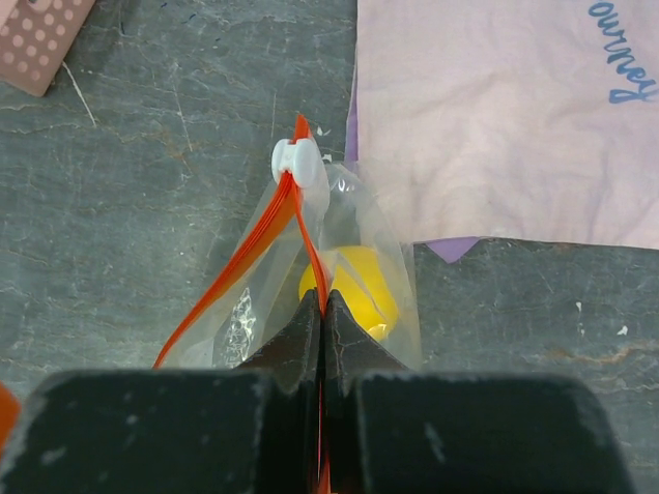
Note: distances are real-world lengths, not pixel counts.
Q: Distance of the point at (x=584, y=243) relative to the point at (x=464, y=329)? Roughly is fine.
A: ~5 inches
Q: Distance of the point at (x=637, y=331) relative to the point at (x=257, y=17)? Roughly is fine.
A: ~18 inches
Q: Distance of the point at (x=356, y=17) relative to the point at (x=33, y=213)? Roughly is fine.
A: ~13 inches
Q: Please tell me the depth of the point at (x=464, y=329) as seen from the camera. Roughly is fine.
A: ~14 inches
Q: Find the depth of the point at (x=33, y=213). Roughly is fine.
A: ~14 inches
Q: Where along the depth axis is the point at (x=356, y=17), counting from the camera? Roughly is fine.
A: ~15 inches
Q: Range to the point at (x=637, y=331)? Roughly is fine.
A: ~14 inches
